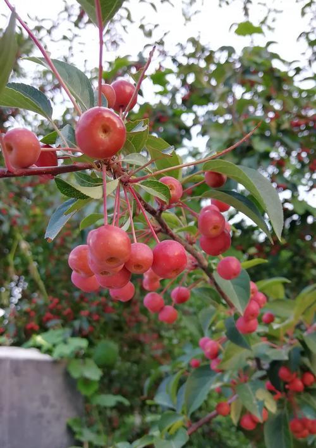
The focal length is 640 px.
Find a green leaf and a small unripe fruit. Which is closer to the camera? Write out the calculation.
Green leaf: at (253, 188), depth ≈ 27.4 cm
Small unripe fruit: at (100, 133), depth ≈ 24.1 cm
Comparison: 24.1 < 27.4
Closer to the camera: small unripe fruit
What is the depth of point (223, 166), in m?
0.293
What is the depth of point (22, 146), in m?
0.240
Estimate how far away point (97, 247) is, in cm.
25.1
